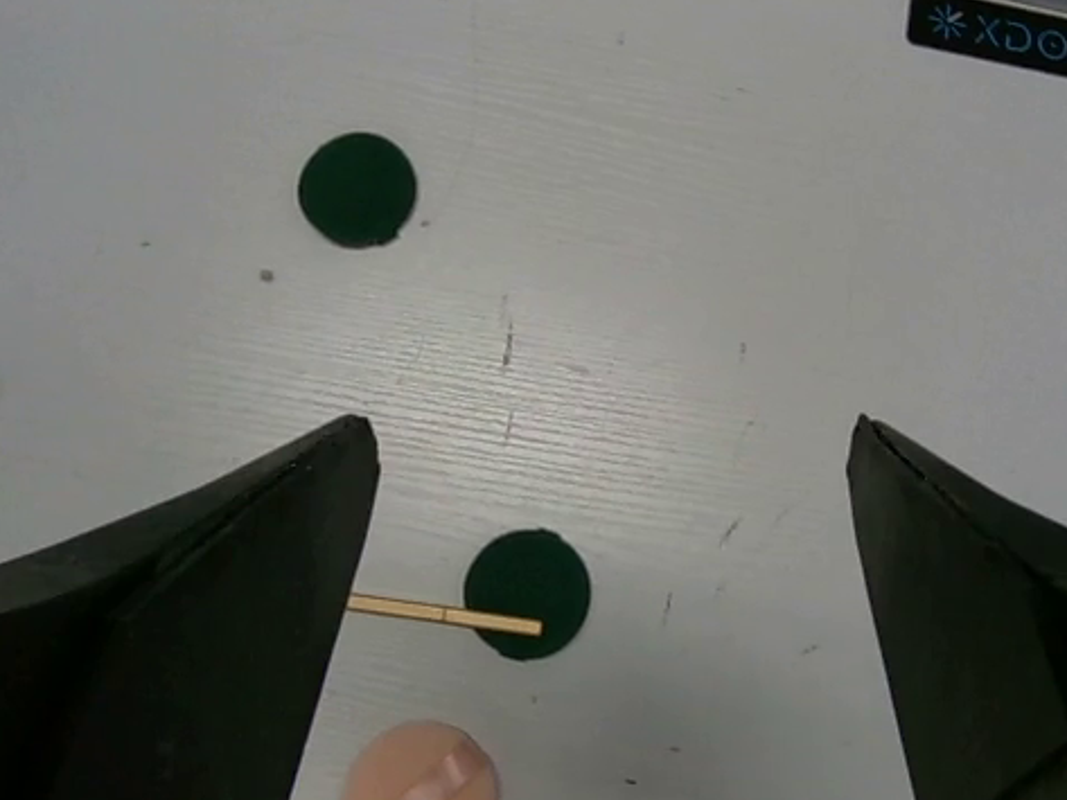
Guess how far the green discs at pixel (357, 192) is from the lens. 40.4 cm.
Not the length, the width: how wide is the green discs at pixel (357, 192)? 5.3 cm.
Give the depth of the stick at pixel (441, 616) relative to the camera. 36.3 cm.
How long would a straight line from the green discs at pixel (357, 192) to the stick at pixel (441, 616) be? 19.2 cm.
